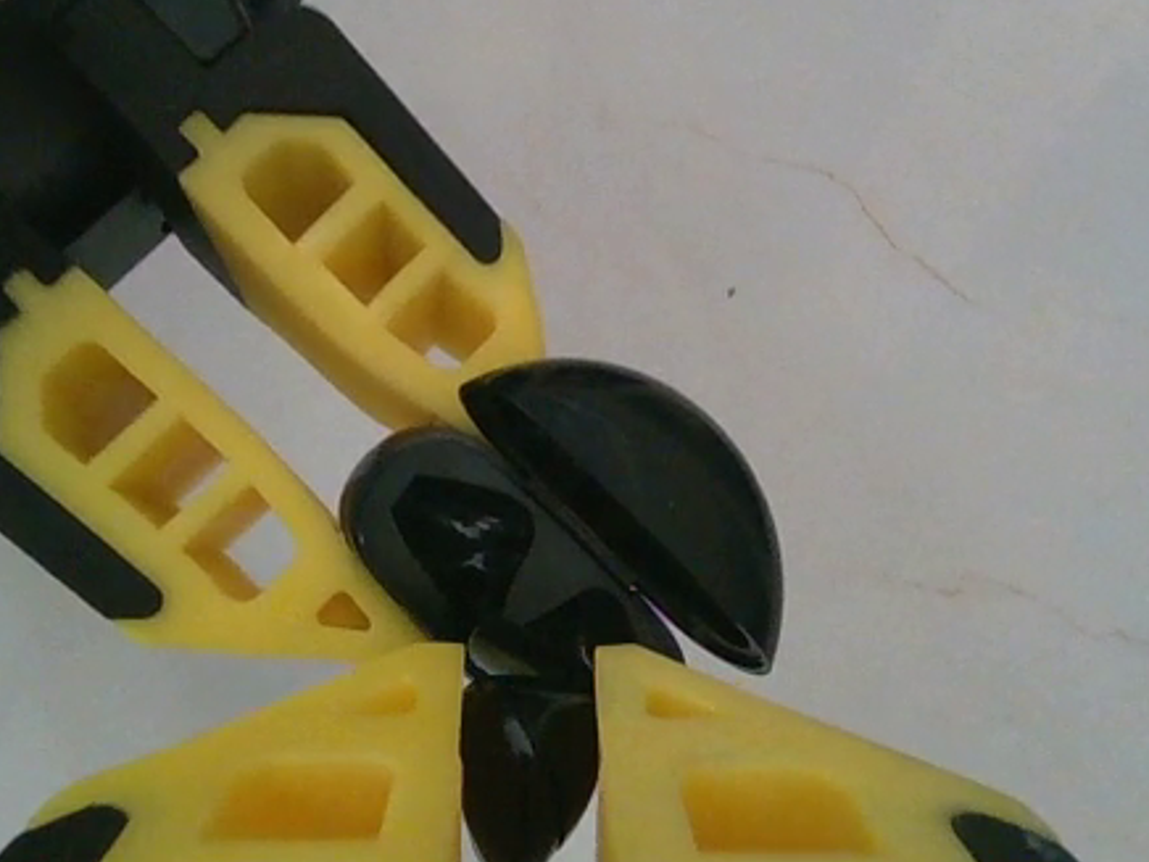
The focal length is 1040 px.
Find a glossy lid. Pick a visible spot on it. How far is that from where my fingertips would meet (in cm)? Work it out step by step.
Where the fingertips would meet: at (534, 697), depth ≈ 9.4 cm
Glossy lid: at (633, 465), depth ≈ 11.1 cm
Ahead = object depth - fingertip depth = 11.1 - 9.4 = 1.7 cm
Right of the fingertips ≈ 1.1 cm
Down from the fingertips ≈ -1.9 cm
Total distance = √(ahead² + right² + down²) = √(1.7² + 1.1² + (-1.9)²) = 2.8 cm
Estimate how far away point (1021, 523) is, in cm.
32.1
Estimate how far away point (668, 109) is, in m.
0.397
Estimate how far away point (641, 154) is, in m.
0.384
